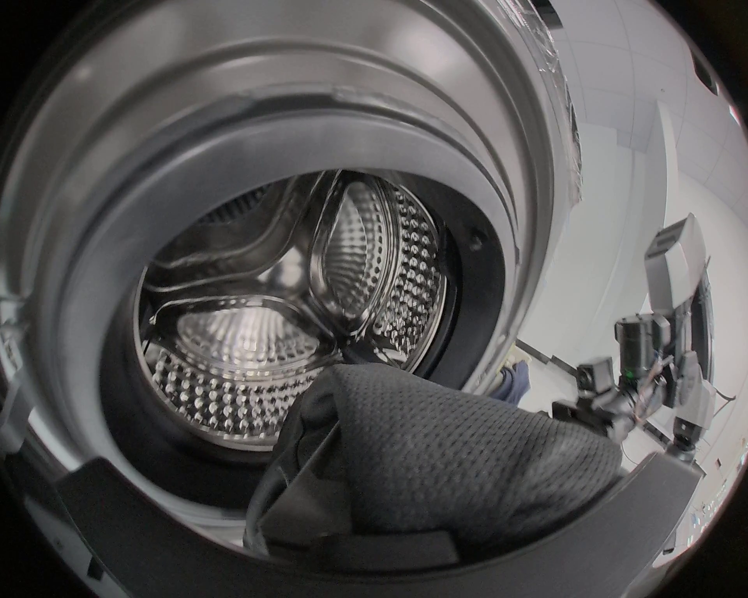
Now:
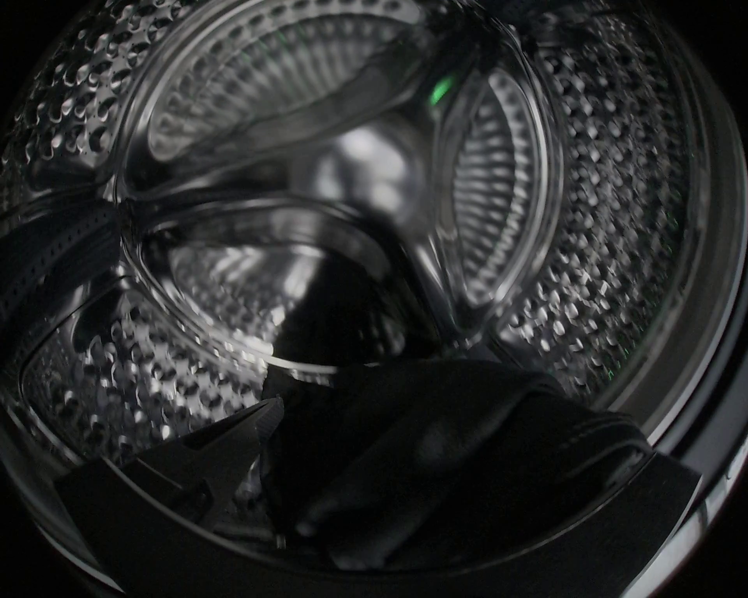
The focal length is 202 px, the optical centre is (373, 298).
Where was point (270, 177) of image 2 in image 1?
[234, 280]
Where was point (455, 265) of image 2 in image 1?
[334, 302]
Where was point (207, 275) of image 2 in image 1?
[201, 327]
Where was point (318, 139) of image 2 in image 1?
[255, 261]
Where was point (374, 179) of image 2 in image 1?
[284, 274]
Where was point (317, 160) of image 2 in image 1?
[256, 270]
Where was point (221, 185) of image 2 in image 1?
[207, 283]
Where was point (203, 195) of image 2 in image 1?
[197, 288]
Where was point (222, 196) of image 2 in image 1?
[209, 288]
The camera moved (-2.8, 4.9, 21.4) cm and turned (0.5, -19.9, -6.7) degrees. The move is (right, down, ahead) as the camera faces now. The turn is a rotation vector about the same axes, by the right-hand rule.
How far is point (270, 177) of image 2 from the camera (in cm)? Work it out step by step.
In image 1: (234, 280)
Lens distortion: too large to triangulate
Depth ≈ 13.5 cm
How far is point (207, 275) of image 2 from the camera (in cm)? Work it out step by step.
In image 1: (201, 327)
Lens distortion: too large to triangulate
Depth ≈ 16.6 cm
